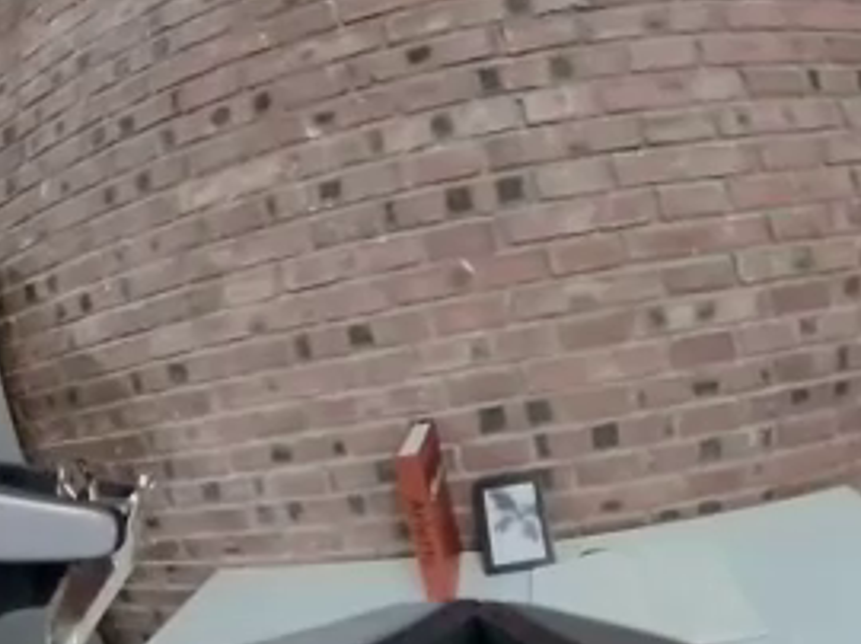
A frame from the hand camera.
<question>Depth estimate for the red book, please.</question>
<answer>24.6 in</answer>
